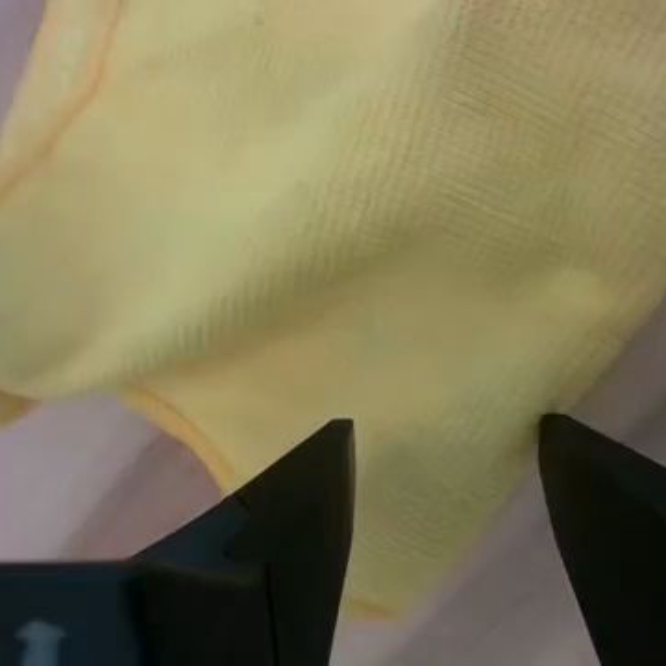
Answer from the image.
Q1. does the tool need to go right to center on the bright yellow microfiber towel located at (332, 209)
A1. no

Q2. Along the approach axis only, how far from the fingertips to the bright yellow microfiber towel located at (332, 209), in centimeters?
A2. Estimated 1.0 cm.

